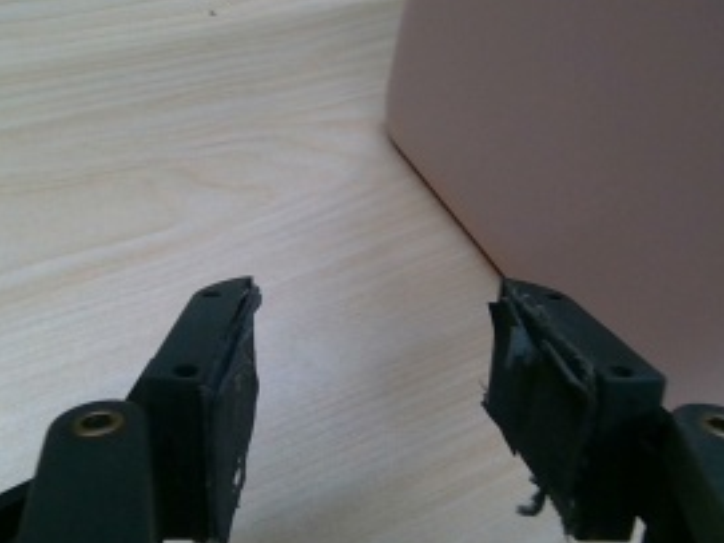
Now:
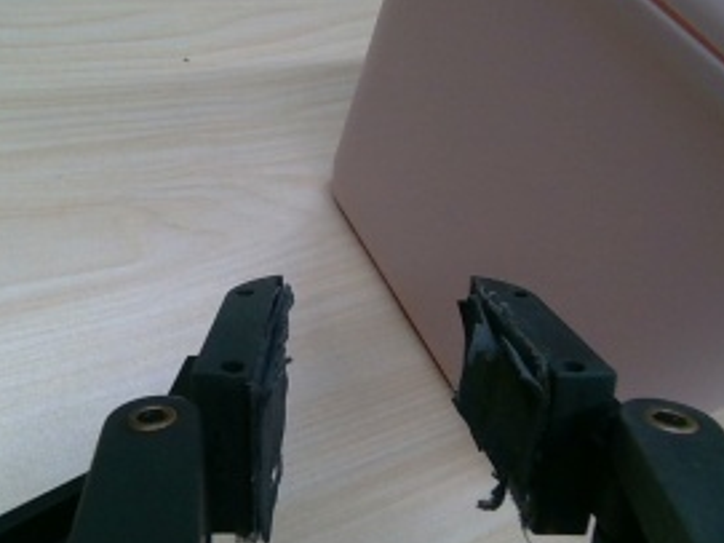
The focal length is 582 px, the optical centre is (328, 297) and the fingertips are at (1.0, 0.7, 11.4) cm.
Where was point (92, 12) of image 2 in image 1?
out of view
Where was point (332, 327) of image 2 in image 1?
[403, 279]
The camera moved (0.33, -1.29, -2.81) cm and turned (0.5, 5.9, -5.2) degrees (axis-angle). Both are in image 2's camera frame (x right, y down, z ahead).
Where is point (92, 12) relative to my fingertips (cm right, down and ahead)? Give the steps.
Match in image 1: out of view, so can't triangulate
Estimated depth ≈ 27.0 cm
Right of the camera ≈ -11.1 cm
Down from the camera ≈ -13.3 cm
Offset = (right, down, depth) − fingertips = (-11.1, -13.3, 27.0) − (1.0, 0.7, 11.4) = (-12.1, -14.0, 15.6) cm
Between the fingers? no
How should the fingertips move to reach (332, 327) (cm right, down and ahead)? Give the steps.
Match in image 1: (403, 279)
Lens distortion: small
With the camera's turn undone = (403, 279) rotated by (-0.5, -5.9, 5.2) degrees = (344, 288)
Parallax in y = 288 − 327 = -39 px
Pixels from centre = 288 − 297 = -9 px
Depth = (focal length × move down − pixels from centre × move ahead) ÷ parallax = (582 × (-1.29) − (-9) × (-2.81)) ÷ (-39) = (-750.78 − 25.29) ÷ (-39) = -776.07 ÷ (-39) = 19.9 cm
Right of the camera = (x − centre x) × depth ÷ focal length = (332 − 328) × 19.9 ÷ 582 = 0.1 cm
Down from the camera = (y − centre y) × depth ÷ focal length = (327 − 297) × 19.9 ÷ 582 = 1.0 cm
Offset = (right, down, depth) − fingertips = (0.1, 1.0, 19.9) − (1.0, 0.7, 11.4) = (-0.9, 0.3, 8.5) cm
Between the fingers? no
